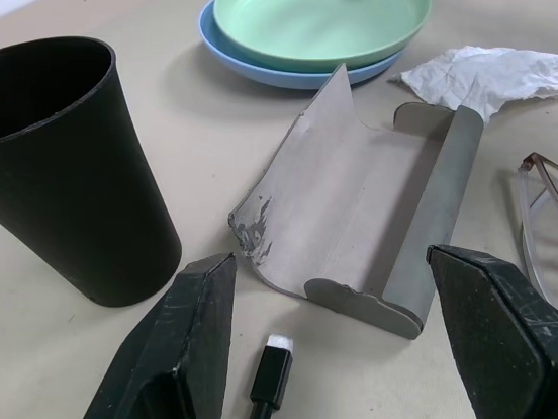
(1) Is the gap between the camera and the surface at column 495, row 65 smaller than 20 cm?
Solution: No
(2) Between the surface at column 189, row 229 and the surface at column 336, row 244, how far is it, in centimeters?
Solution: They're about 9.2 cm apart.
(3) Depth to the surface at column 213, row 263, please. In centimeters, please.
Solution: Roughly 9.0 cm from the viewpoint.
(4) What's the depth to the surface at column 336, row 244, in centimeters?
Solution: About 23.3 cm from the camera.
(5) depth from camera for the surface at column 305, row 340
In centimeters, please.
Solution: The surface at column 305, row 340 sits about 19.6 cm away.
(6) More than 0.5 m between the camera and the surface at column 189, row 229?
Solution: No
